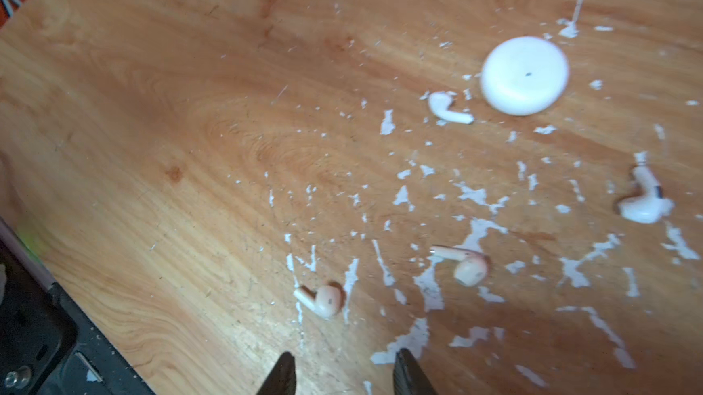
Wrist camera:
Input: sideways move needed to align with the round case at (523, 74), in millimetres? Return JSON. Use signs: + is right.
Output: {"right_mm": 112}
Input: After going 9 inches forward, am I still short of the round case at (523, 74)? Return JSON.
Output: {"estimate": false}
